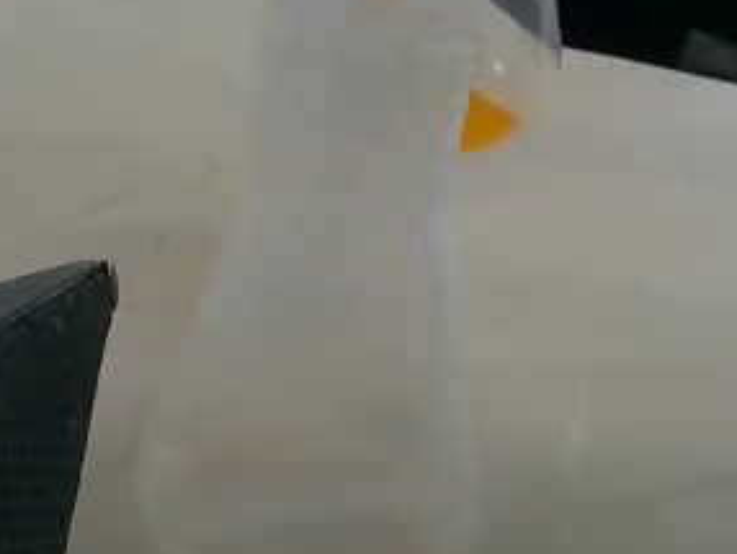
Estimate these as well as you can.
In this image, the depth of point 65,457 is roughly 8.8 cm.
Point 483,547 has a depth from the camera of 26.1 cm.
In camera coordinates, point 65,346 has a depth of 8.9 cm.
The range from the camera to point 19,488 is 7.7 cm.
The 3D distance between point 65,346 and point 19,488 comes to 1.6 cm.
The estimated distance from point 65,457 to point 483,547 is 18.9 cm.
